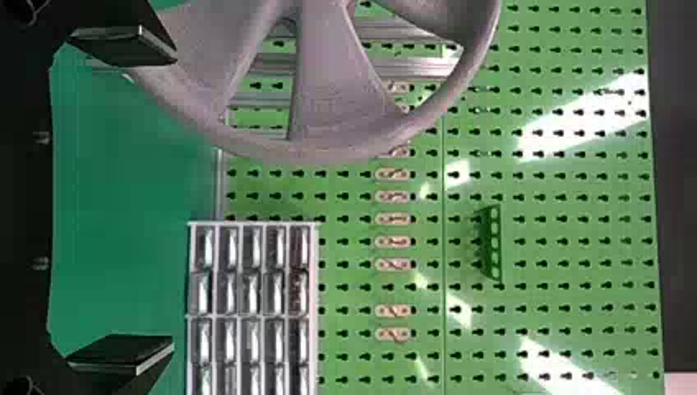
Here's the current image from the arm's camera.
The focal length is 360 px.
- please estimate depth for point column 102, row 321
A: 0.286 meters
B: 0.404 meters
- B: 0.404 meters
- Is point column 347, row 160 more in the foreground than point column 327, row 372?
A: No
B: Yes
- B: Yes
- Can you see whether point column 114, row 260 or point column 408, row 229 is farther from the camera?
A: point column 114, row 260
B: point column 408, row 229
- B: point column 408, row 229
